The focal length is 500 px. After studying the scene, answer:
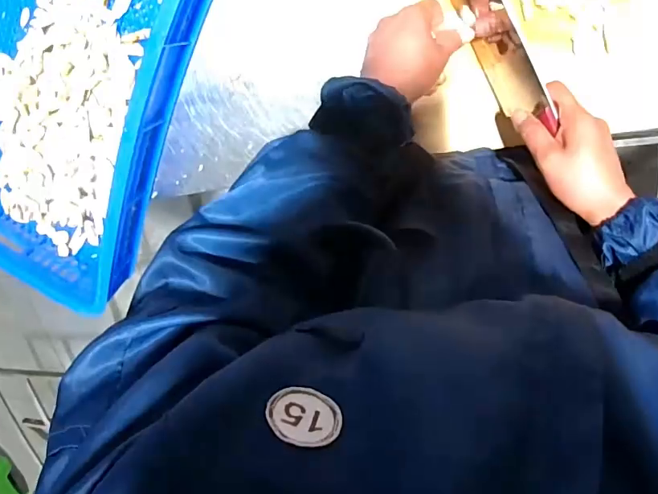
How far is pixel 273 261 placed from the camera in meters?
0.32

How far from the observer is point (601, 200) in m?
0.36

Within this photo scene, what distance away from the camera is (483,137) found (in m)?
0.51

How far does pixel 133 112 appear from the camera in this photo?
459 millimetres

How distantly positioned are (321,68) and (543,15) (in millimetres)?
248

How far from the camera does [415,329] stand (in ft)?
0.76

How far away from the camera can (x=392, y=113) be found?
0.37 metres

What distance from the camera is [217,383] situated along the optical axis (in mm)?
204

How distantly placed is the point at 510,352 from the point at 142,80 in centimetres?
41.2

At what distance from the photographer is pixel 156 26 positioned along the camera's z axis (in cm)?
42.0

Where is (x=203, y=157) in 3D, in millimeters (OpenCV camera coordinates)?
(-153, -104, 577)

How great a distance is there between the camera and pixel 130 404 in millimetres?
208

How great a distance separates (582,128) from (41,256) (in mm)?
667

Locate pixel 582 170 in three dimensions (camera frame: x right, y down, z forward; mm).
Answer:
(208, -62, 367)

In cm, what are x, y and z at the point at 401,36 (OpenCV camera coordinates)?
(5.8, -18.2, 39.9)
